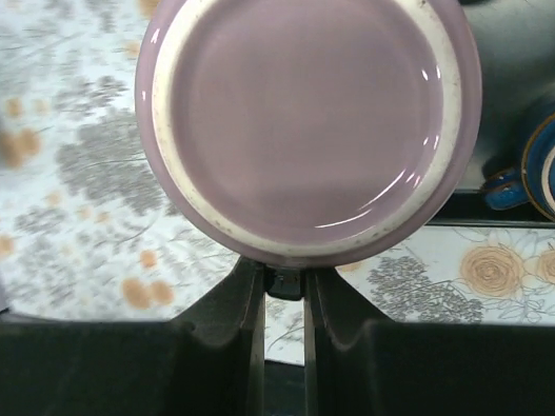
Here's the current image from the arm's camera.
For this photo, is the surface at [1, 233] or the surface at [527, 272] closer to the camera?

the surface at [527, 272]

Depth check: which is nearer the camera, the surface at [47, 140] or the surface at [371, 143]?

the surface at [371, 143]

Say which is more distant from the camera: the surface at [511, 50] or the surface at [116, 312].

the surface at [116, 312]

depth from camera for the surface at [489, 123]
I need it in inches. Don't use digits.

ten inches

